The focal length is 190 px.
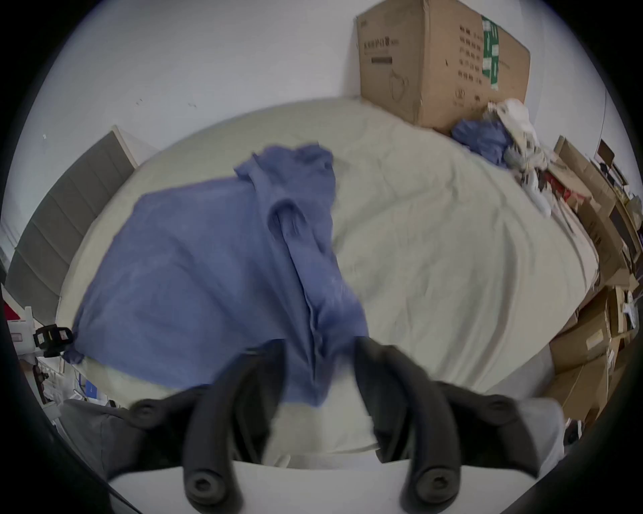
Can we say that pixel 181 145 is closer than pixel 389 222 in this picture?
No

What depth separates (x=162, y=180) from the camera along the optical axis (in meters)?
0.42

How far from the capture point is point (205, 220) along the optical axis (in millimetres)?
296

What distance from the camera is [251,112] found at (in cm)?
76.4

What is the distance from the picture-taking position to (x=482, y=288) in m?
0.16

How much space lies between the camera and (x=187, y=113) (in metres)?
0.69

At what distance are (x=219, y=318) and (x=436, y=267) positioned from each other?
0.26 meters

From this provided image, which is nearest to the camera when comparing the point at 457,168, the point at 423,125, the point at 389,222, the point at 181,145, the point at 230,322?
the point at 230,322

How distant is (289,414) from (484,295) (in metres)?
0.23

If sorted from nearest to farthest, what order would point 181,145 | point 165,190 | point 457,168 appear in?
point 457,168, point 165,190, point 181,145

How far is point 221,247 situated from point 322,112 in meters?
0.60

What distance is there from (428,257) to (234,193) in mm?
334

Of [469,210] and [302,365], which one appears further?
[469,210]

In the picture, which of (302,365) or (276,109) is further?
(276,109)

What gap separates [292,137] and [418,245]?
0.41 m

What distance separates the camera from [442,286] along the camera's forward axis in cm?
17.3

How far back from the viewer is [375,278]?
0.19 m

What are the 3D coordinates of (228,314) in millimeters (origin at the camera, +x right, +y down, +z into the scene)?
(-111, 68, 204)

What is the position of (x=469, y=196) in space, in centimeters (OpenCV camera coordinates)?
(25.2, -10.5, 25.0)

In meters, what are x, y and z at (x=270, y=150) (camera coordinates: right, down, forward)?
(-0.107, -0.226, 0.352)

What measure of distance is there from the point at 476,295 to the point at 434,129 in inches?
22.05

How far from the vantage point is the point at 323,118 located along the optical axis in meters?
0.50

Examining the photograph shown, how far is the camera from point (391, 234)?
21.7 cm
